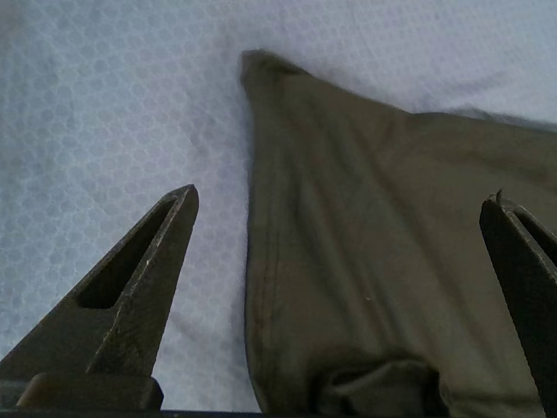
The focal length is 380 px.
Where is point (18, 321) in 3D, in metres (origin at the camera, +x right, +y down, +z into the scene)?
(-0.124, 0.054, 0.189)

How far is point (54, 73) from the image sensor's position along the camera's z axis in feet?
0.59

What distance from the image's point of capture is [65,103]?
182 mm

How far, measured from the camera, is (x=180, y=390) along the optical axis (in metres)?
0.21

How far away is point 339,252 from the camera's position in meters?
0.23

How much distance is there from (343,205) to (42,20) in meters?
0.17

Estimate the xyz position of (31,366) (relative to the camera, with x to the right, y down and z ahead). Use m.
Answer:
(-0.041, 0.026, 0.066)

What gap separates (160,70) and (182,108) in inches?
0.79

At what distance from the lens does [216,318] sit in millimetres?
218

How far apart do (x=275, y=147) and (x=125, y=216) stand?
0.09 meters

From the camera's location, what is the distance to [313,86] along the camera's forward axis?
0.695 ft

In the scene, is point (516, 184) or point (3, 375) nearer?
point (3, 375)

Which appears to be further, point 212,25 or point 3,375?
point 212,25

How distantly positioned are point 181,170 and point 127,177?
0.03 m

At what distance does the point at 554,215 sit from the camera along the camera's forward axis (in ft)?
0.91

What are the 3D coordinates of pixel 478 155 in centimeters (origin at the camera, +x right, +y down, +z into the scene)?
(14.3, -3.8, 25.7)

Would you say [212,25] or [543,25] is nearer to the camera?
[212,25]

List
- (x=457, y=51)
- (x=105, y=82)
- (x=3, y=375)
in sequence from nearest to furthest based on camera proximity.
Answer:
1. (x=3, y=375)
2. (x=105, y=82)
3. (x=457, y=51)

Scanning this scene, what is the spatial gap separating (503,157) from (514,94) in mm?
48

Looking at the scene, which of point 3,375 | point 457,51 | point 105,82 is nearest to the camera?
point 3,375

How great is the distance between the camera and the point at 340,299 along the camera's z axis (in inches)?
9.02

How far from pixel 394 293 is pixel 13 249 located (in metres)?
0.21

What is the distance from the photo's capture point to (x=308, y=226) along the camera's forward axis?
0.733 feet
